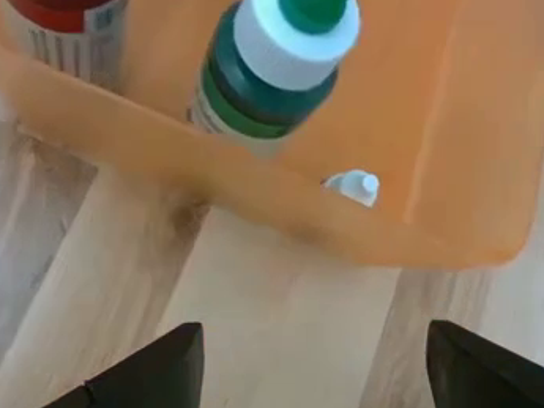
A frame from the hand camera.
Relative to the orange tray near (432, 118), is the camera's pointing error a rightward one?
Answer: no
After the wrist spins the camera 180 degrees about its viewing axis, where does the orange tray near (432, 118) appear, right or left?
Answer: left
